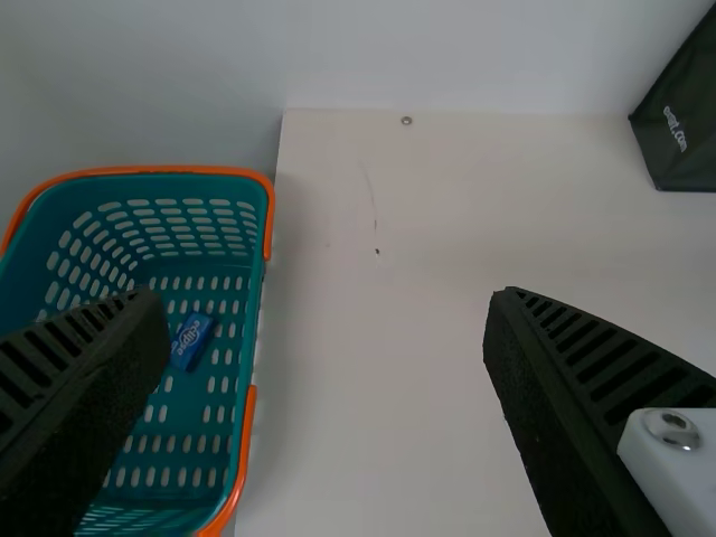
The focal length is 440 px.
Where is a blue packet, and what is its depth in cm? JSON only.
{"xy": [191, 339], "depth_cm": 57.6}
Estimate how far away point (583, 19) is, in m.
0.484
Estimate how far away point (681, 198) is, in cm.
53.9
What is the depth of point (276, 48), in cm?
51.8
